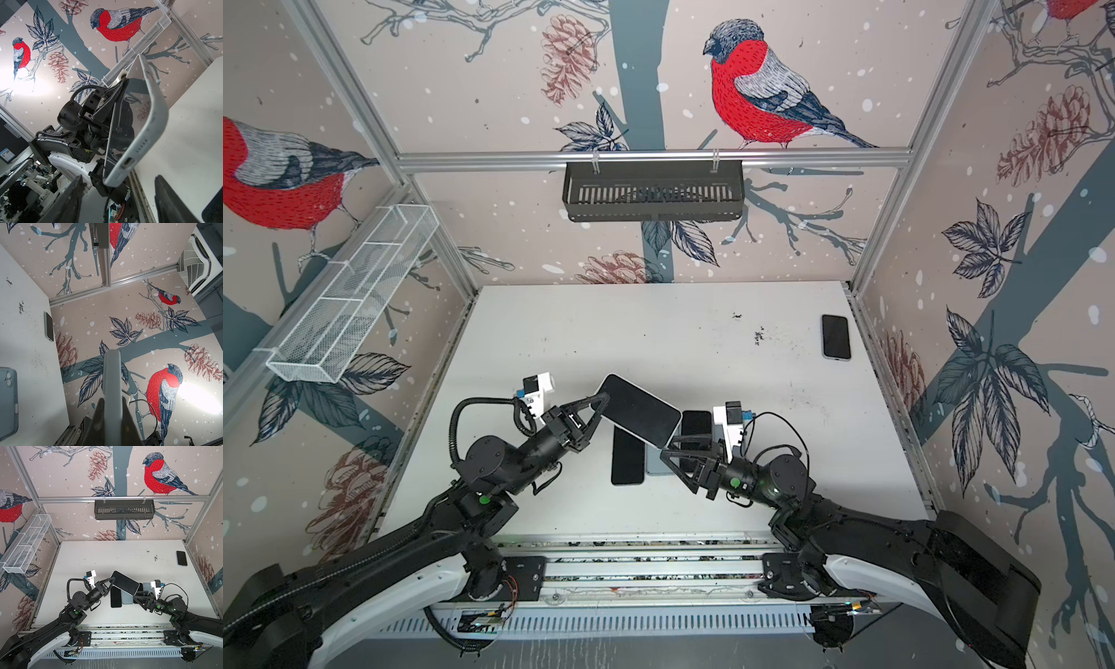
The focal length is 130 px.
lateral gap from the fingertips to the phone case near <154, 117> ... 2 cm to the right.
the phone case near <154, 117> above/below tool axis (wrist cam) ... 6 cm up.
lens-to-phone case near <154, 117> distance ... 6 cm.
